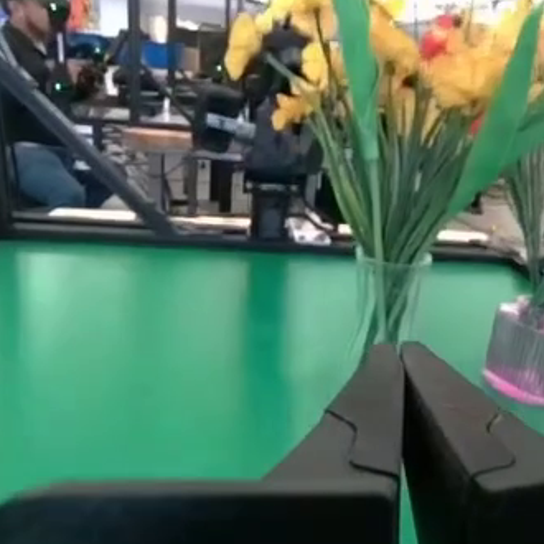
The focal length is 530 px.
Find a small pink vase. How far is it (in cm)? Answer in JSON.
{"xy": [531, 337], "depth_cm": 44.0}
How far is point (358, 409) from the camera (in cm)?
7.3
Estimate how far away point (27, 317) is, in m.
0.497
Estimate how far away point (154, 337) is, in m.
0.488
